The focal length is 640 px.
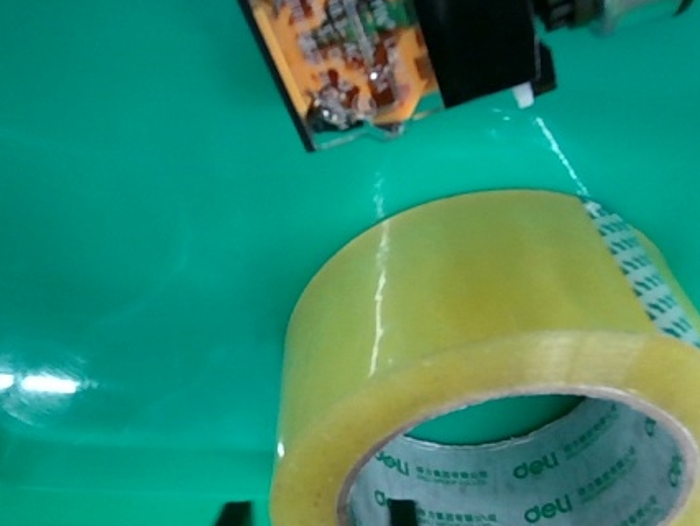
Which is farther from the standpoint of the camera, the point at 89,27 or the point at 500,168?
the point at 500,168

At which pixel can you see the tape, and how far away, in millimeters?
(521,388), 118 millimeters

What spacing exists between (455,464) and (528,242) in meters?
0.093

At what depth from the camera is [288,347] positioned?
161 mm

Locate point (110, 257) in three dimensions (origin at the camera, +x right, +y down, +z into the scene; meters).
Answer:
(-0.058, -0.001, 0.155)

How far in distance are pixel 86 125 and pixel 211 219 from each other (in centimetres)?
3.3

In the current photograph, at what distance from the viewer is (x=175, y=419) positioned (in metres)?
0.190

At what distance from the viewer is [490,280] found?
12.6 cm

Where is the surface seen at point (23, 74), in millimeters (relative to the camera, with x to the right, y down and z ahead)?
(-64, -37, 128)

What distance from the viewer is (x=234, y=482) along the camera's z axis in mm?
206

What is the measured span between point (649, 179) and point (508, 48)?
0.066 metres

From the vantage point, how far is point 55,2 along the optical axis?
4.73 inches

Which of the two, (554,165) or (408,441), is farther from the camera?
(408,441)

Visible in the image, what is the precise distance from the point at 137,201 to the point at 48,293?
3.8cm

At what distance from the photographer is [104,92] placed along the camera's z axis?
0.428 ft

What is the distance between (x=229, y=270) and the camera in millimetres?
158

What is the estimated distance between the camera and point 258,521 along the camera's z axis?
0.207m

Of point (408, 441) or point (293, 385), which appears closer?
point (293, 385)
